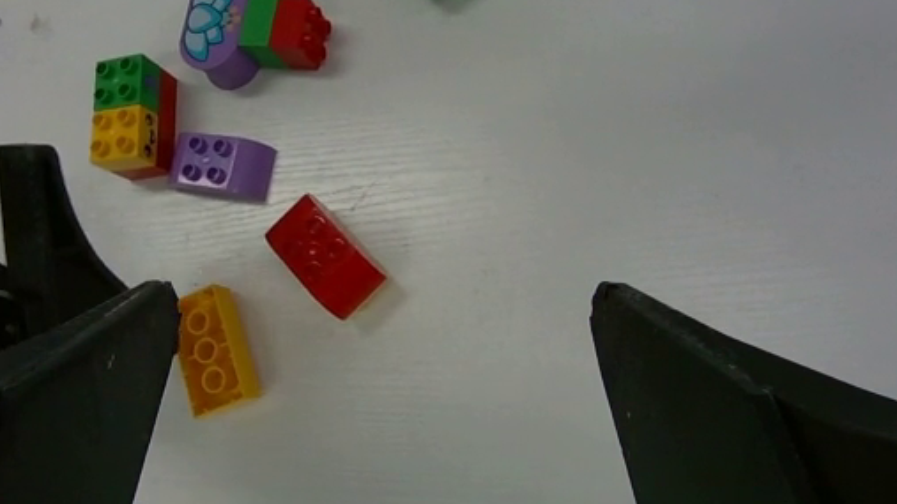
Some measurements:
**Turn the image a quarter turn counterclockwise. Which of the orange-yellow brick seen at (218, 370) or the small purple brick seen at (227, 167) would then be further left?
A: the orange-yellow brick
B: the small purple brick**
B

**If the image is covered over from the top downward, is the small purple brick seen at (227, 167) hidden before the curved purple brick seen at (218, 0)?
A: yes
B: no**
B

**Which way should the curved purple brick seen at (218, 0) slide to reach the farther side edge of the photo, right or left?
A: left
B: right**
B

